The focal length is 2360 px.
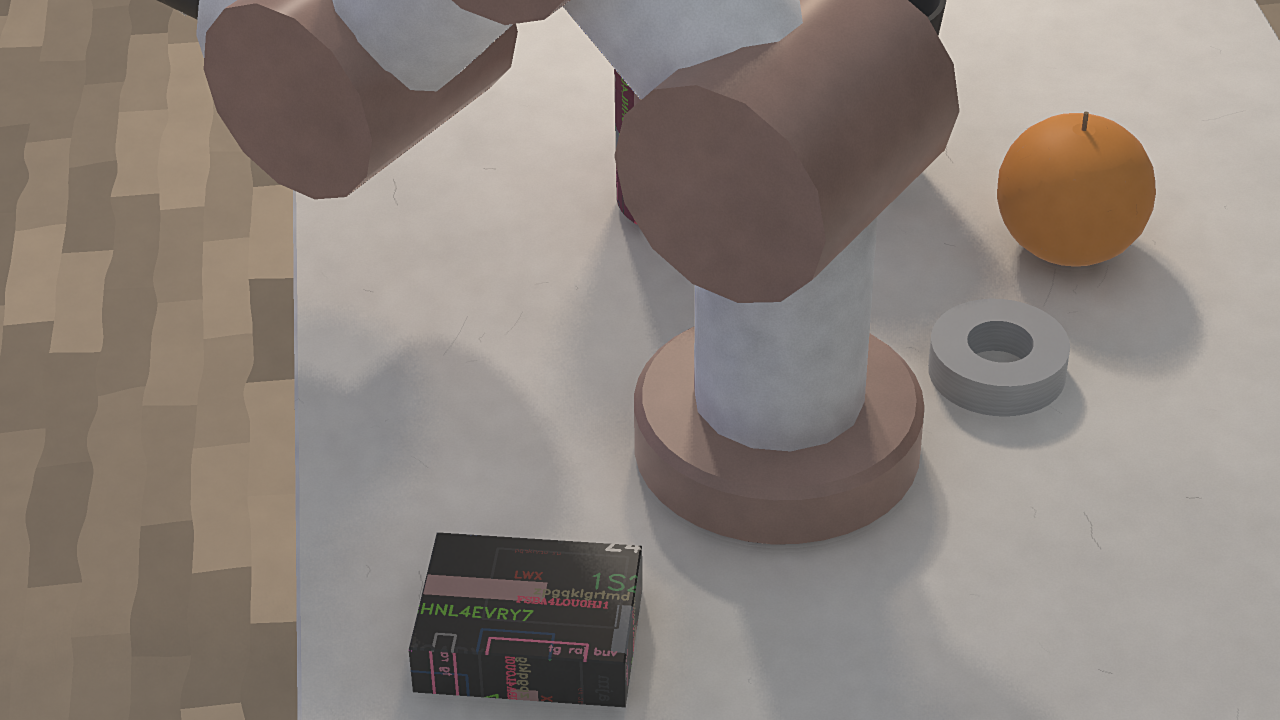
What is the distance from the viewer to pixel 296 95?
1089 mm

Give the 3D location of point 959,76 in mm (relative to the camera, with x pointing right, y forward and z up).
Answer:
(184, 1360, 163)

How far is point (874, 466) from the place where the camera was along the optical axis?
1.054 m

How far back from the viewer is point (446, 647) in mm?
980

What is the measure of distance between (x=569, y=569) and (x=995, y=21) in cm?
54.4

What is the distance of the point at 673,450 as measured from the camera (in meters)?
1.062

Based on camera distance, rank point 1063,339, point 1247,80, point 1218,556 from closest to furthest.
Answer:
point 1218,556, point 1063,339, point 1247,80

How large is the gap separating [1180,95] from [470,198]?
1.344ft

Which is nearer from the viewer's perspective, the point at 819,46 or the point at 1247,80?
the point at 819,46

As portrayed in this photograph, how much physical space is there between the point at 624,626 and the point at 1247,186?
48.5cm

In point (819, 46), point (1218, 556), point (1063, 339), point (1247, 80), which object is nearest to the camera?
point (819, 46)

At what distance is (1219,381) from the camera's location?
3.773 feet

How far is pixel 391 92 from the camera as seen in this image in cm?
107.9

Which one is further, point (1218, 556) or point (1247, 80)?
point (1247, 80)

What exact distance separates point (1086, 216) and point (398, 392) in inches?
13.83

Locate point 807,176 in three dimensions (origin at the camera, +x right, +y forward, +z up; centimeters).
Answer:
(6.6, 92.8, 7.2)

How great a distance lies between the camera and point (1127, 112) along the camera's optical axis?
133.0 cm

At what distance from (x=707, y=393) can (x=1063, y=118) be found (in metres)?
0.265

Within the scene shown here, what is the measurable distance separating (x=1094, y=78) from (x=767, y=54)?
45.7 cm

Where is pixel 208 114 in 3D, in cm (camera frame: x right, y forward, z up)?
(-46.1, 252.7, 26.3)

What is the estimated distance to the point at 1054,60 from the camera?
4.501 ft

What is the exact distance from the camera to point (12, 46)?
103.70 inches
